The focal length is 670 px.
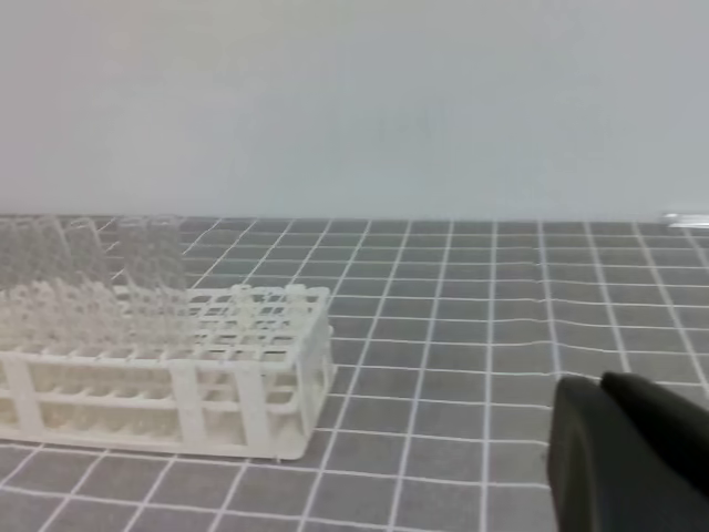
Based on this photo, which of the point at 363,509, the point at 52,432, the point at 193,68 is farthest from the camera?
the point at 193,68

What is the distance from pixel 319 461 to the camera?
0.414 m

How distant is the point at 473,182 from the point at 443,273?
16.0cm

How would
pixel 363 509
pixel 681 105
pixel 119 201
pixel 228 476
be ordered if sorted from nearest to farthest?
1. pixel 363 509
2. pixel 228 476
3. pixel 681 105
4. pixel 119 201

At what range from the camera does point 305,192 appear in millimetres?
813

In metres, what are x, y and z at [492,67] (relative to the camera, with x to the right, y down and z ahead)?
(0.155, -0.224, 0.701)

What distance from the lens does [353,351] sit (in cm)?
52.8

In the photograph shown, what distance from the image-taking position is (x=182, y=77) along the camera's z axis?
0.776 m

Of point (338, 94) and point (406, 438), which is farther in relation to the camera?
point (338, 94)

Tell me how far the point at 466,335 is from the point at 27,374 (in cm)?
31.9

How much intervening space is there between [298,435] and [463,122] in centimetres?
44.3

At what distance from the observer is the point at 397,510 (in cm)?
37.3

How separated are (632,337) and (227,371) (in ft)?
1.042

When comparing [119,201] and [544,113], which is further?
[119,201]

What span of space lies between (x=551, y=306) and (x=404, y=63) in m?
0.310

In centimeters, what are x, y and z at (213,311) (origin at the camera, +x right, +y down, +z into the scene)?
(-8.9, 1.9, 46.6)

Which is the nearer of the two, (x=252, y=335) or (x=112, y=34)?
(x=252, y=335)

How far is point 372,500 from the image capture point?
38.1 centimetres

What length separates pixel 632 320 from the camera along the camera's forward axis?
544 mm

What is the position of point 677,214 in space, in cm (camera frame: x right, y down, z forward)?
(36.1, -7.5, 73.2)

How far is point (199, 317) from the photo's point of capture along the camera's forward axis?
1.496ft

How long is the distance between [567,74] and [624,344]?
12.37 inches

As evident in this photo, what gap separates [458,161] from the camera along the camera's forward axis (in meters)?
0.755
